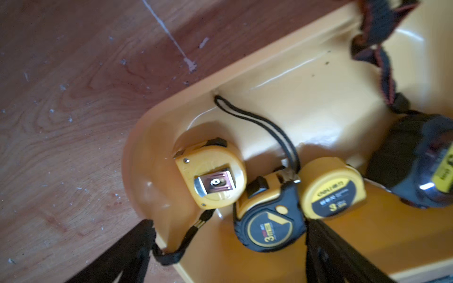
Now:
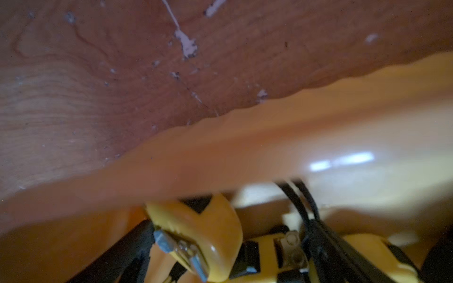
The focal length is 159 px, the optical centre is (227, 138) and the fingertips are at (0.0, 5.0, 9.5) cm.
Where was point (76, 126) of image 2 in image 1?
[123, 129]
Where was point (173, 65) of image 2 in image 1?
[184, 77]
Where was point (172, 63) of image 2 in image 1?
[183, 76]
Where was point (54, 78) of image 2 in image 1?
[111, 99]
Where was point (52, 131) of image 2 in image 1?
[107, 135]
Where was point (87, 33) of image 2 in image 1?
[133, 69]
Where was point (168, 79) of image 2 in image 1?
[181, 86]
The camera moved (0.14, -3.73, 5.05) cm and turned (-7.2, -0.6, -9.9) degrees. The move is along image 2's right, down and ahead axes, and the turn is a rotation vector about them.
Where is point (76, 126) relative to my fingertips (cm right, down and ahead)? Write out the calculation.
Same point in image 1: (123, 129)
Lens distortion: small
Without the rotation = (123, 129) rotated by (7.2, 0.6, 9.9) degrees = (128, 91)
Parallax in x = 128 - 76 = 52 px
Pixels from centre = 128 - 227 = -99 px
Depth = (focal length · move right - pixels from centre · move ahead) / parallax = (159 · 0.14 - (-99) · 5.05) / 52 = (22.26 - (-499.95)) / 52 = 522.21 / 52 = 10.0 cm
Right of the camera = (x - centre x) · depth / focal length = (76 - 227) · 10.0 / 159 = -9.5 cm
Down from the camera = (y - centre y) · depth / focal length = (126 - 138) · 10.0 / 159 = -0.8 cm
Offset = (right, down, depth) - fingertips = (-9.5, -0.8, 10.0) - (0.0, 5.0, 9.5) = (-9.5, -5.8, 0.5) cm
Would the fingertips close on that exact spot? no
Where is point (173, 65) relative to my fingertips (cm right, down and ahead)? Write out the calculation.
Same point in image 1: (184, 77)
Lens distortion: small, but non-square pixels can throw off triangulation
Depth by eye ≈ 8.0 cm
Right of the camera ≈ -2.7 cm
Down from the camera ≈ -3.4 cm
Offset = (right, down, depth) - fingertips = (-2.7, -3.4, 8.0) - (0.0, 5.0, 9.5) = (-2.7, -8.4, -1.5) cm
Would the fingertips close on that exact spot? no
